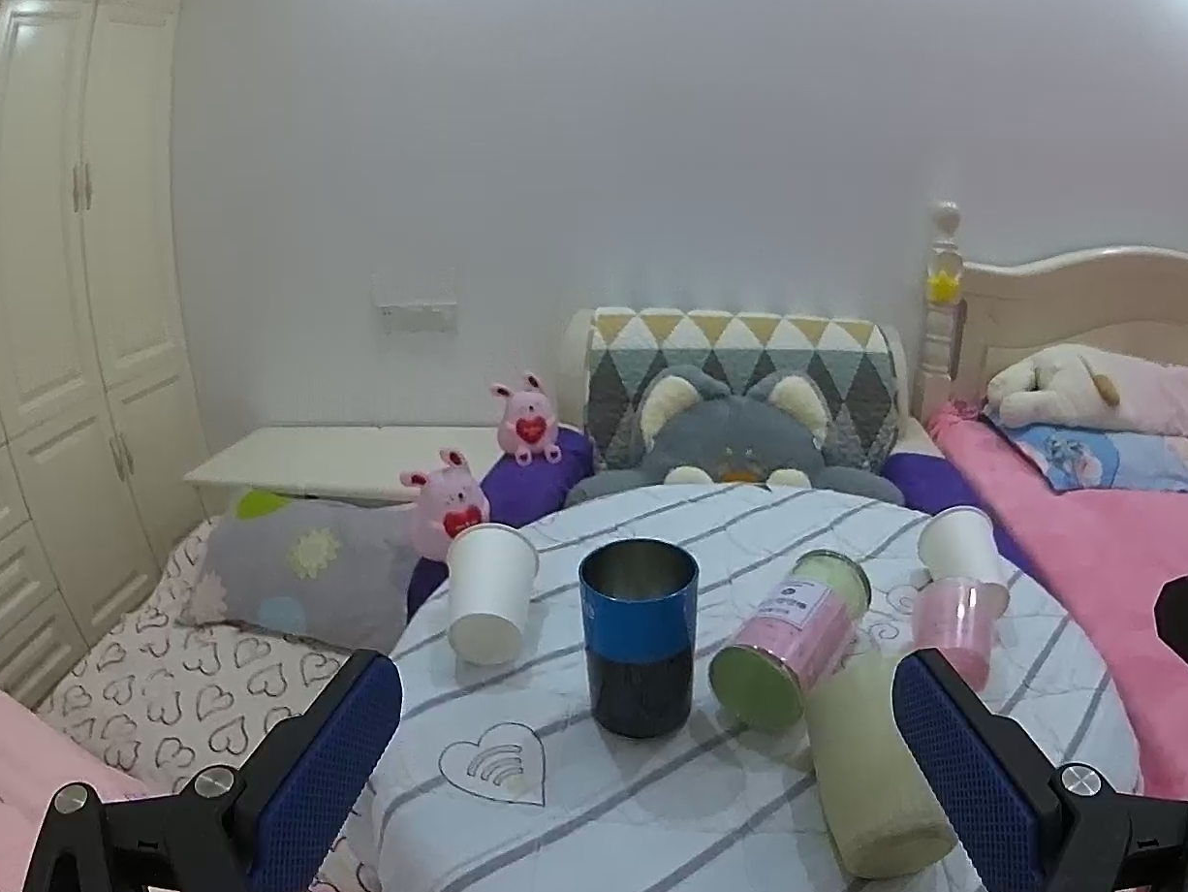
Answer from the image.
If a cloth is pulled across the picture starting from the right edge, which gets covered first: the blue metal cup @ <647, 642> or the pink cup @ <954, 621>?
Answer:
the pink cup
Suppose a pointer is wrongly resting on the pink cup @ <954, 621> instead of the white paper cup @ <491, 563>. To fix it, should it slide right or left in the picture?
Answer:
left
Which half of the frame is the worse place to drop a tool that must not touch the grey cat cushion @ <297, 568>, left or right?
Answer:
left
